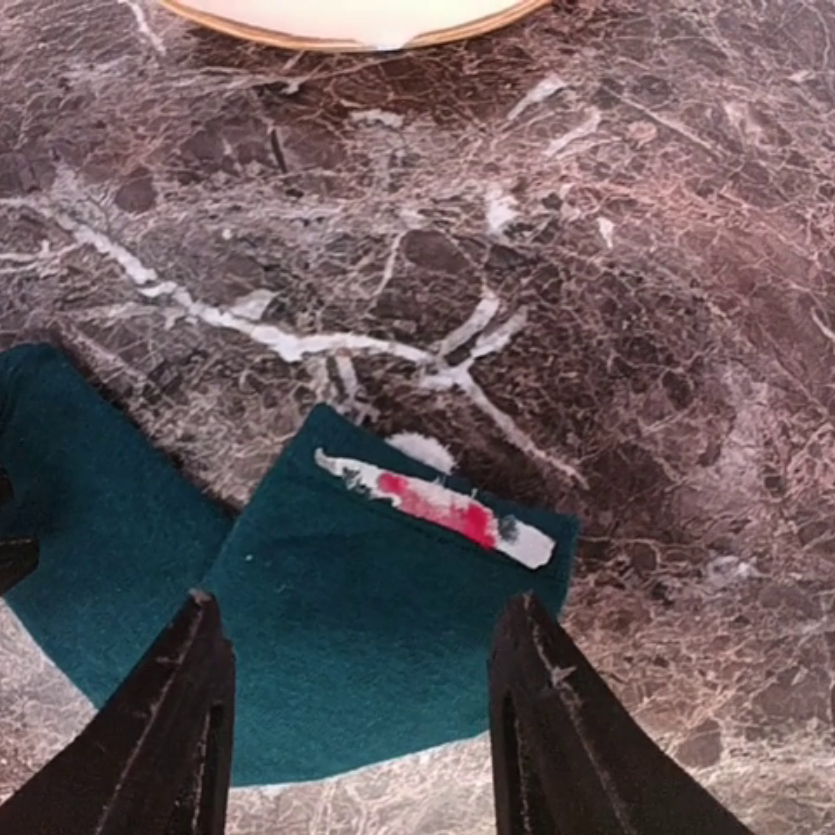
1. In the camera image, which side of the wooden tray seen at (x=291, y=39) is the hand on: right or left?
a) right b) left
a)
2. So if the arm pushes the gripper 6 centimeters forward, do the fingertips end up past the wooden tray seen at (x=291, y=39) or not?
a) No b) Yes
a)
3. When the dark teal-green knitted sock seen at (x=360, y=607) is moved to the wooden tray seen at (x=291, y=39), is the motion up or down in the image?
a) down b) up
b)
